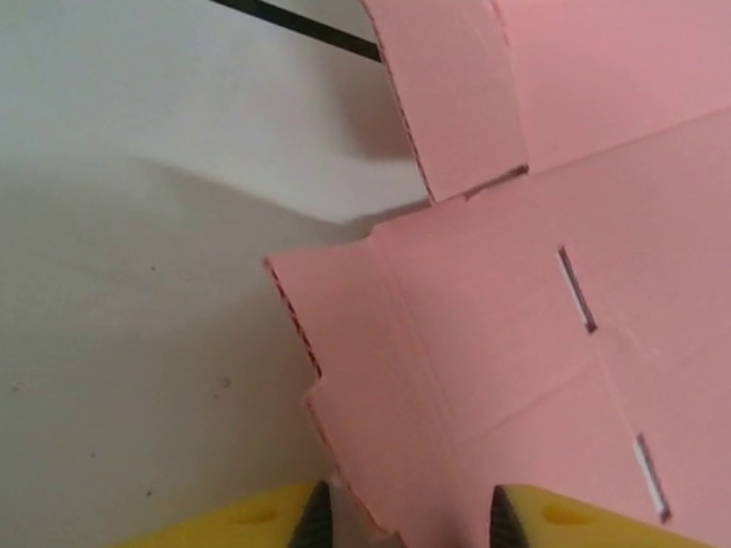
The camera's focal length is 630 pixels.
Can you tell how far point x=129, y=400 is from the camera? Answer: 9.2 centimeters
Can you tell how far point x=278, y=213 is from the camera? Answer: 10.9 centimeters
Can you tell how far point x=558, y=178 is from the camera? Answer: 14.3 centimeters
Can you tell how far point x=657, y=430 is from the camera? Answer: 13.9 centimeters
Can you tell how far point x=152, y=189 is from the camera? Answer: 10.0 centimeters
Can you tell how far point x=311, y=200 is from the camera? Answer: 11.3 centimeters
